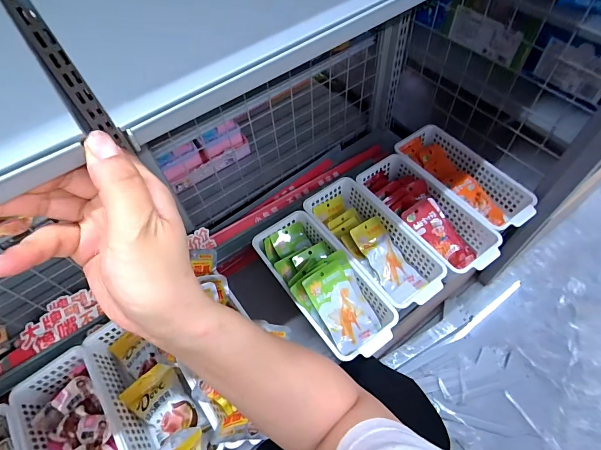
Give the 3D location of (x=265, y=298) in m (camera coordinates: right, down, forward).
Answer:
(-0.080, 0.169, 0.815)

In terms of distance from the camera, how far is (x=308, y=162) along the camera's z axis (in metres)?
0.91

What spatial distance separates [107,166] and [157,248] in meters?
0.05

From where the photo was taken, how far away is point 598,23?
20.40 inches

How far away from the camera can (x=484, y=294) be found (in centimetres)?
100.6

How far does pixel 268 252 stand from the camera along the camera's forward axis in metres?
0.71

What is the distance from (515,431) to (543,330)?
267 mm

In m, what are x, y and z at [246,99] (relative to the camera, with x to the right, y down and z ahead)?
(-0.099, -0.230, 0.651)

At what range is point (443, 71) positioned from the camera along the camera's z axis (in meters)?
0.76

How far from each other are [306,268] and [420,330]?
1.464 feet

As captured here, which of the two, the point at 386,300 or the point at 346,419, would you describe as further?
the point at 386,300

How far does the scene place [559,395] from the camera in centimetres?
86.0

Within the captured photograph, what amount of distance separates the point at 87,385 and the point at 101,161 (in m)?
0.56

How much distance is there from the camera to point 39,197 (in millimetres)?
194

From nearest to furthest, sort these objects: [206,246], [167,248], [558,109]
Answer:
[167,248], [558,109], [206,246]

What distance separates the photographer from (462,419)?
2.696 feet

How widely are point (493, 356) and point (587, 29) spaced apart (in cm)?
73.5

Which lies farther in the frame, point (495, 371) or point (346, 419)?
point (495, 371)

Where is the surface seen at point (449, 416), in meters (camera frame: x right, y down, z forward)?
(0.347, 0.448, 0.830)

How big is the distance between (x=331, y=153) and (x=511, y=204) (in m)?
0.43

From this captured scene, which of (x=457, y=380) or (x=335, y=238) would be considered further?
(x=457, y=380)

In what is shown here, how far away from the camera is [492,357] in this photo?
2.982 feet

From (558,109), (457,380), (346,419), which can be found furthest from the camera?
(457,380)
